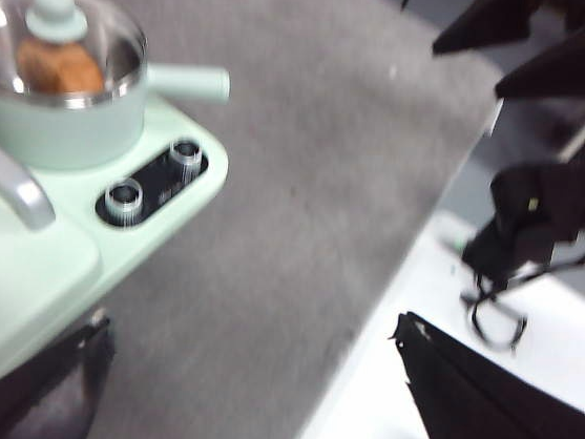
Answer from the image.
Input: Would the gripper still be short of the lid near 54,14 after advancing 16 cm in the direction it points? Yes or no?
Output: Yes.
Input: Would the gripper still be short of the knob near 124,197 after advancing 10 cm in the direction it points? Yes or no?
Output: Yes.
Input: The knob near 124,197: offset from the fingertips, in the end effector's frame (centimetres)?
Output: left by 12, down by 7, forward by 31
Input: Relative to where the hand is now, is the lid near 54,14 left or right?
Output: left
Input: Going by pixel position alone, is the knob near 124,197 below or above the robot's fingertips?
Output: Above.
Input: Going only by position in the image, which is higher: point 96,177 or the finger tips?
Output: Point 96,177.
